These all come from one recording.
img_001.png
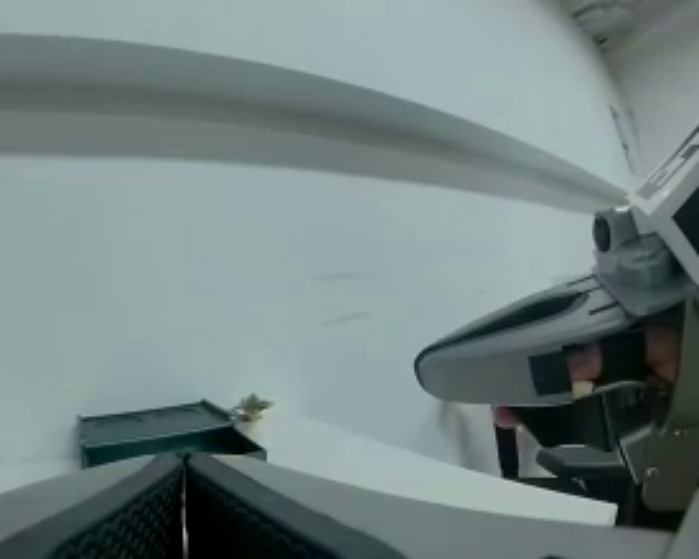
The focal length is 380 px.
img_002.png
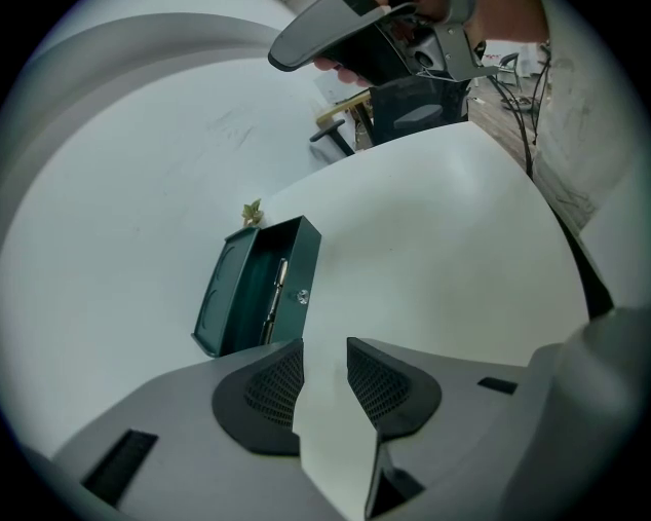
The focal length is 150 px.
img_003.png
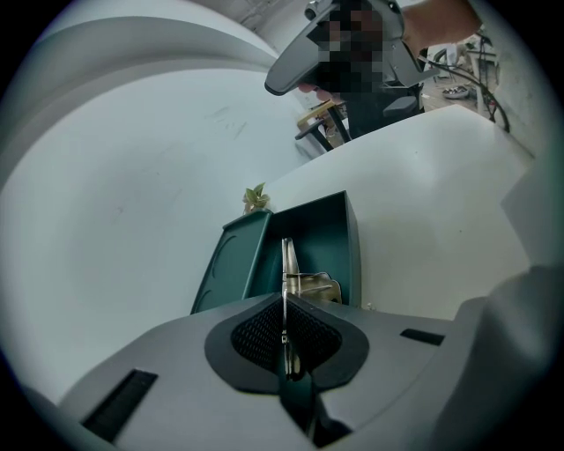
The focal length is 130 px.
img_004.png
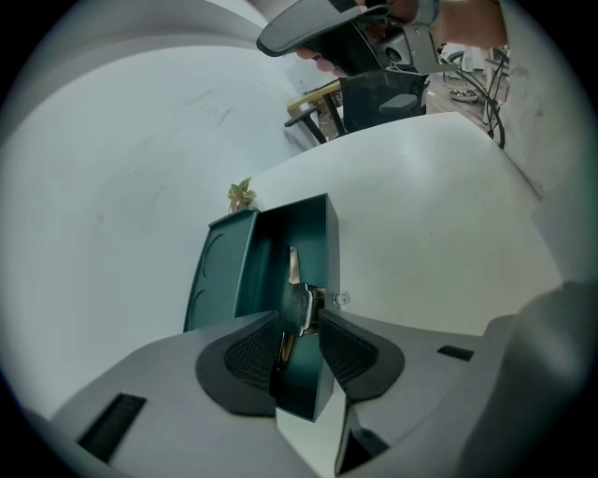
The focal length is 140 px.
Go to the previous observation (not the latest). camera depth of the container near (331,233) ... 6.9 in.
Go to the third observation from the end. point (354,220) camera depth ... 9.8 in.
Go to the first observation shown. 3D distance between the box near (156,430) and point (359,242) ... 26.6 in.
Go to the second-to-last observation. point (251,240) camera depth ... 7.5 in.
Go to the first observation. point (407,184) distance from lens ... 46.7 in.
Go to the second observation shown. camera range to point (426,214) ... 7.3 in.
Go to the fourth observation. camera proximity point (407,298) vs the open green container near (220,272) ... Point (407,298).
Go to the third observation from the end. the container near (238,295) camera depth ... 9.6 in.
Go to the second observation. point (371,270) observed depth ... 7.7 in.
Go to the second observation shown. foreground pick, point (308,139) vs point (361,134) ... Point (308,139).
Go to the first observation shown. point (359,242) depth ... 40.0 in.
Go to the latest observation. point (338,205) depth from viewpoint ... 8.6 in.
